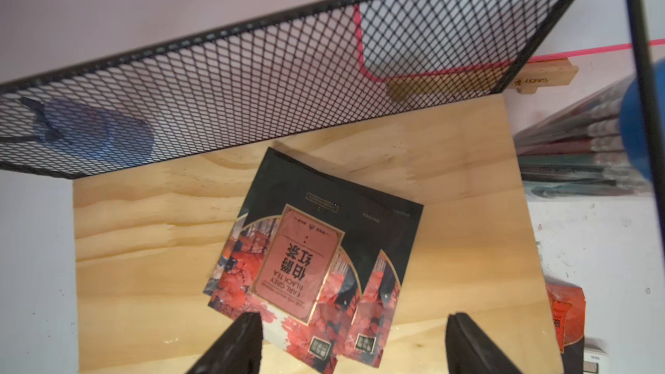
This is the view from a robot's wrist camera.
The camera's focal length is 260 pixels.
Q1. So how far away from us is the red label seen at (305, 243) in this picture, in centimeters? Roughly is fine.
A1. 15

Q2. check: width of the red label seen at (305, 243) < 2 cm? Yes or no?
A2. No

